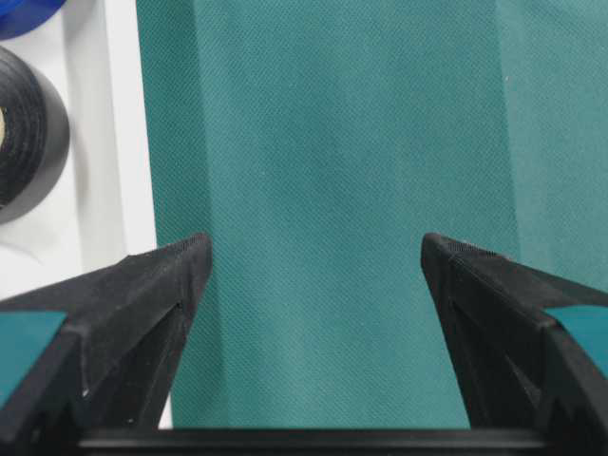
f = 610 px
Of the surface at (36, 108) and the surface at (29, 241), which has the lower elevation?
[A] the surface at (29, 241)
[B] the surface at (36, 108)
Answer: A
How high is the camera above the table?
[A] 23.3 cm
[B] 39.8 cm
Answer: A
